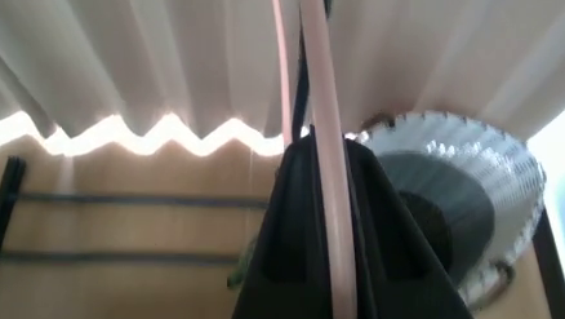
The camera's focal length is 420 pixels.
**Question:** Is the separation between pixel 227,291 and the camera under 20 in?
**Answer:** no

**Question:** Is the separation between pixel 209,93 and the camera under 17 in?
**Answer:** no

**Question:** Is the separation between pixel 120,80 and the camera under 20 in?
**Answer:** no

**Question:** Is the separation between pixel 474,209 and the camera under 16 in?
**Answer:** no

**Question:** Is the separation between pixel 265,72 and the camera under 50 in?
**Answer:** yes

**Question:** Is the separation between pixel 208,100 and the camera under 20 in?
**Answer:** no

